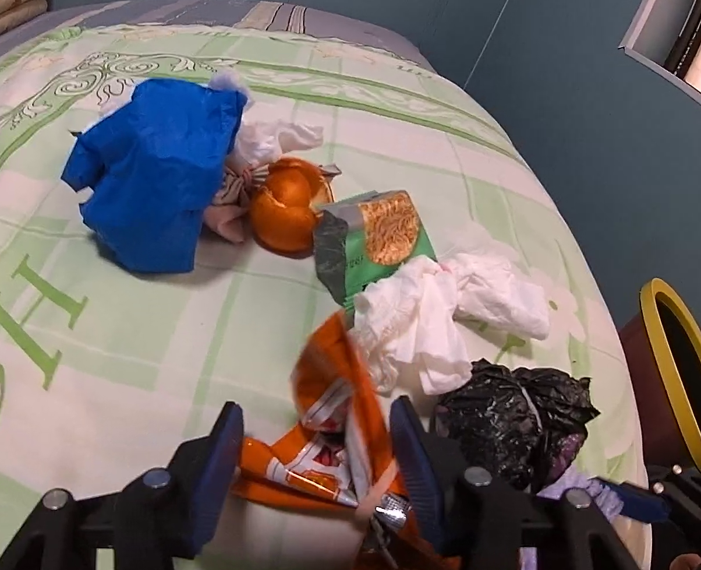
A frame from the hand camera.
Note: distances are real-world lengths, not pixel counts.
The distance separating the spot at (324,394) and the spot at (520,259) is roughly 221 mm.
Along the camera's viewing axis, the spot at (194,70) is 363 mm out.
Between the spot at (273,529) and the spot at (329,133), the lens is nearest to the spot at (273,529).
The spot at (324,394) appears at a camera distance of 130 mm.
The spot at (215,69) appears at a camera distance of 373 mm.
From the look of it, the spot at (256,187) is 205 mm from the camera.
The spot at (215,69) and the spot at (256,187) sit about 297 mm from each other.
